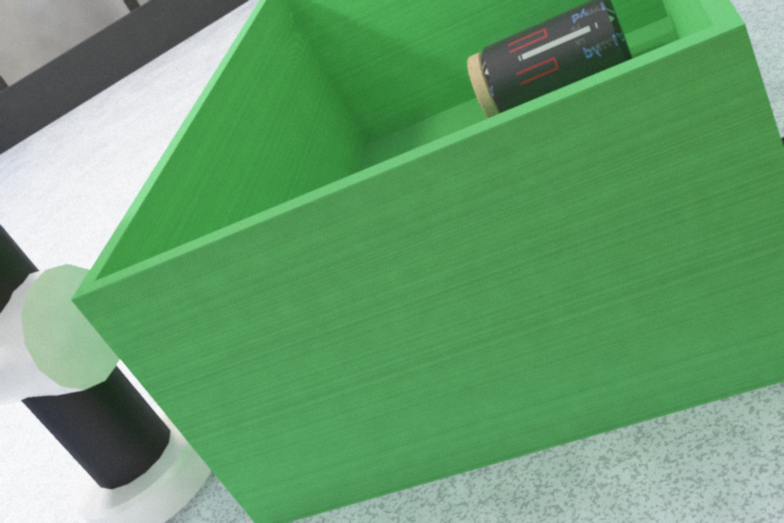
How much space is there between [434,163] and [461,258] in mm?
61

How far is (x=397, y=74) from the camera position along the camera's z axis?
42.81 inches

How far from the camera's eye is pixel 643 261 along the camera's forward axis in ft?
1.67

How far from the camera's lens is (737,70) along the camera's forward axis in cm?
44.4

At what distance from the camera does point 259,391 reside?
587 mm

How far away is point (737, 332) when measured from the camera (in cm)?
52.9

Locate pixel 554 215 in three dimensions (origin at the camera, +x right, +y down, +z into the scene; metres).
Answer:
(0.087, -0.025, 0.497)

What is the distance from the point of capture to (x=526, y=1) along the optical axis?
1.03m

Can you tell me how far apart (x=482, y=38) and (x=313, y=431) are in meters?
0.60

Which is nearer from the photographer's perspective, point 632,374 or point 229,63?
point 632,374

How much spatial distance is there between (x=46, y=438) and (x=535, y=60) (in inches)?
24.04

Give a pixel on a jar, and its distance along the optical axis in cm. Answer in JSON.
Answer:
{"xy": [548, 56], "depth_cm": 91.0}

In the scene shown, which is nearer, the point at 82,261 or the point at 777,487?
the point at 777,487

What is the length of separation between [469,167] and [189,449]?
1.207ft

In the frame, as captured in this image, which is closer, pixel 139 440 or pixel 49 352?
pixel 49 352

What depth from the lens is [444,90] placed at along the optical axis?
3.586 feet

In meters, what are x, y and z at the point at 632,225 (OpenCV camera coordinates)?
(0.128, -0.019, 0.496)

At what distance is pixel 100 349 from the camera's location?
68.3 cm
